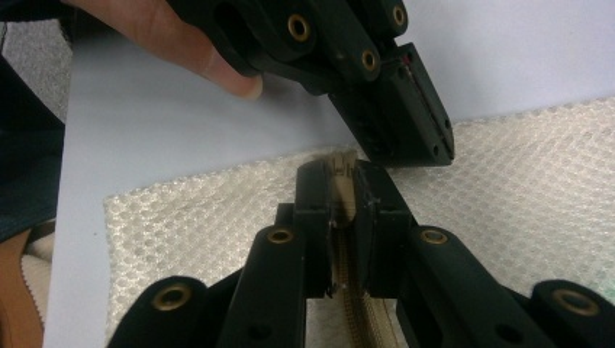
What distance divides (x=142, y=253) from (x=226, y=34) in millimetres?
77

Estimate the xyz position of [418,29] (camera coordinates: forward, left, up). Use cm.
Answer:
(14.4, -5.1, 6.6)

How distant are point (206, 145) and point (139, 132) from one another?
0.028 m

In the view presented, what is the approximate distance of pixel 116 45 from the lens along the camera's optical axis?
14.2cm

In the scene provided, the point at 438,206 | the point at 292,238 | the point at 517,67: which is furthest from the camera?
the point at 517,67

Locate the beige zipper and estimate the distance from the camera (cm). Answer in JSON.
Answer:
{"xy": [347, 305], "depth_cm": 8.9}

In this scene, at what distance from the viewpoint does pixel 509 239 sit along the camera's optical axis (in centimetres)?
10.6

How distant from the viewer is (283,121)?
5.02 inches

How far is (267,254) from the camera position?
2.46 inches

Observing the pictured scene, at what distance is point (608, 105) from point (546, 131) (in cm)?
2.7

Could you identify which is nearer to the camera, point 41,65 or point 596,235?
point 596,235

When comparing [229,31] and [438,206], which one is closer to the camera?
[229,31]

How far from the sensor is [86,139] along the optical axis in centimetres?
12.5

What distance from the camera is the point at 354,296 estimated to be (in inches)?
3.52

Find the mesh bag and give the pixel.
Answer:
(522, 189)

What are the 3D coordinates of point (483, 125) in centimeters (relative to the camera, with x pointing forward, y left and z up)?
(12.3, -6.9, 1.9)

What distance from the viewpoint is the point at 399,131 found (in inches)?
3.62

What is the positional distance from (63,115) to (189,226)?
1.019 meters

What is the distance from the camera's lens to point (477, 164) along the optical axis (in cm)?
11.7
